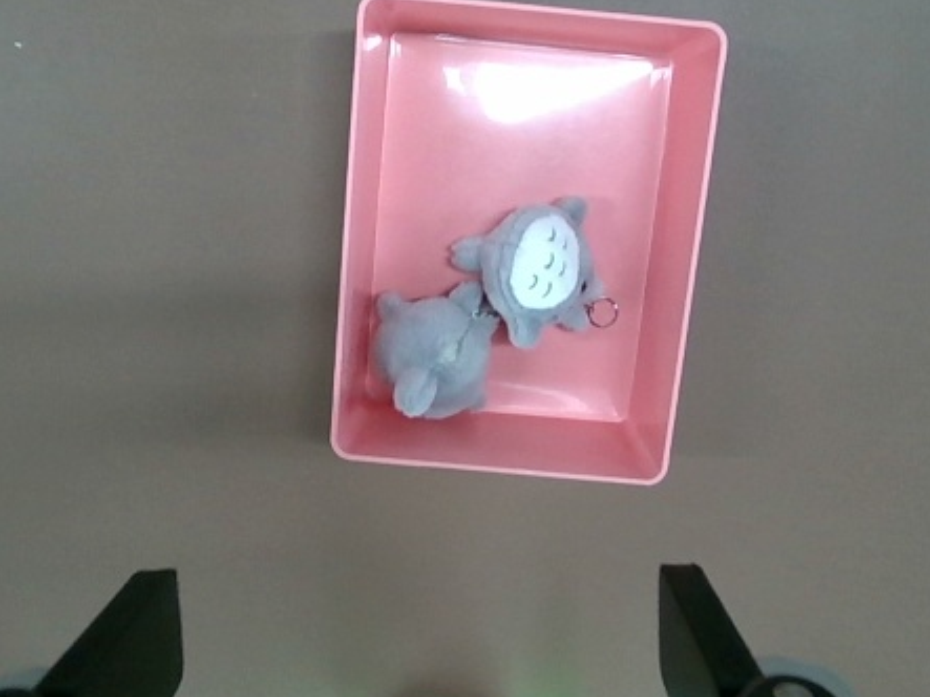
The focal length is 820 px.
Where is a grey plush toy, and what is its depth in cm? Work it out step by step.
Pixel: (433, 343)
Opposite edges: (431, 299), (446, 416)
Size in pixels = sqrt((446 - 431)^2 + (416 - 299)^2) = 118 px
Physical size: about 8.9 cm
Depth = focal length * physical size / size in pixels = 820 * 8.9 / 118 = 61.8 cm
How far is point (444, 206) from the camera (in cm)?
64.8
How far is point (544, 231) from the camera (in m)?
0.587
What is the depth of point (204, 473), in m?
0.689
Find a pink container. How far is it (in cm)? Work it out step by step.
Pixel: (494, 108)
Opposite edges: (345, 224), (695, 255)
Size in pixels = sqrt((695 - 345)^2 + (255 - 224)^2) = 351 px
Physical size: about 24.6 cm
Depth = focal length * physical size / size in pixels = 820 * 24.6 / 351 = 57.5 cm
